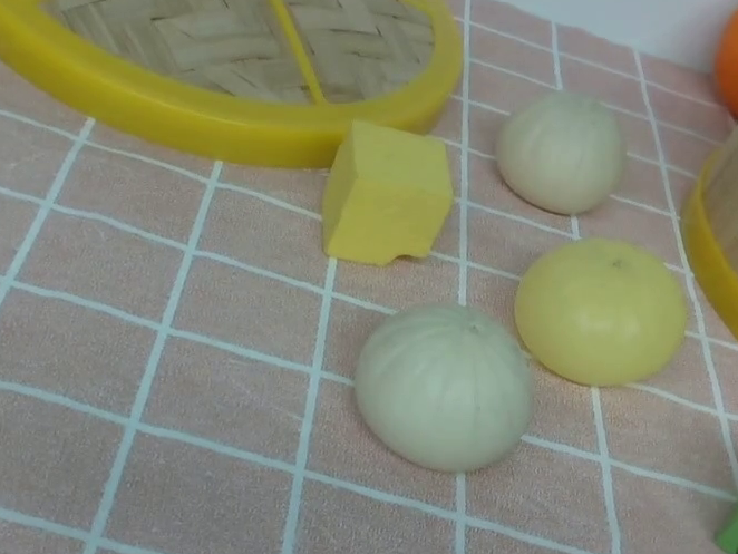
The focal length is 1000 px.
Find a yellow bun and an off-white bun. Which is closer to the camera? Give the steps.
Yellow bun: at (601, 312), depth ≈ 32.1 cm
Off-white bun: at (445, 387), depth ≈ 27.7 cm
Compare the depths: 27.7 < 32.1
Closer to the camera: off-white bun
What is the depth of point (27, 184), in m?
0.332
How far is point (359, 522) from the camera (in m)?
0.275
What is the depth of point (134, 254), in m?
0.323
